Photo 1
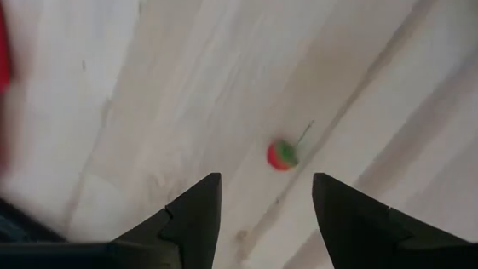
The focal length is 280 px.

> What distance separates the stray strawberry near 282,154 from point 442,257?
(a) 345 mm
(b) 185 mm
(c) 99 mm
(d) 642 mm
b
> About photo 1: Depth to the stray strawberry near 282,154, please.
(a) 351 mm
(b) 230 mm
b
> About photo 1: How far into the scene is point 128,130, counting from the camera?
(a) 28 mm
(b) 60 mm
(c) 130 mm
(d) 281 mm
d
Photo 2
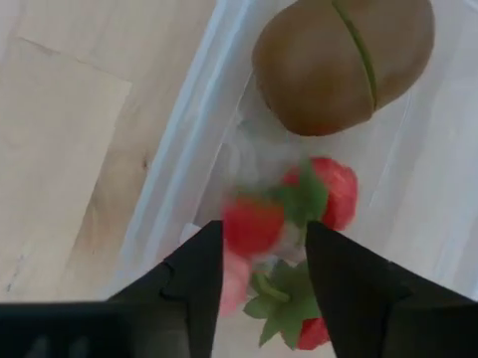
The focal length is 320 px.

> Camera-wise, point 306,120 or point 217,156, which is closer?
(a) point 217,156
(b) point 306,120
b
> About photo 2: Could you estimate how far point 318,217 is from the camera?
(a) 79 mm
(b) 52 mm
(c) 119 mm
c
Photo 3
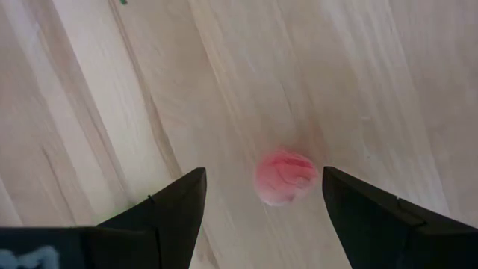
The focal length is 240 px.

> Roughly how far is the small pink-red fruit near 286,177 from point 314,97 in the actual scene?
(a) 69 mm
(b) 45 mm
b
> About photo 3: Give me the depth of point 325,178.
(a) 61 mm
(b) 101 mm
b
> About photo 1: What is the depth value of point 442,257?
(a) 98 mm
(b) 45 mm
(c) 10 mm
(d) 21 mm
b
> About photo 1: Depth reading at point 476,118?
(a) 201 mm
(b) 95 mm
a
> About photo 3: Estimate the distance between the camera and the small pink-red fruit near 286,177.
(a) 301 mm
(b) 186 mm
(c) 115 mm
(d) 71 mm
c
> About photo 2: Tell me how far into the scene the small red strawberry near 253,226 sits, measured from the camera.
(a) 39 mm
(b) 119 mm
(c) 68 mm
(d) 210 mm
b
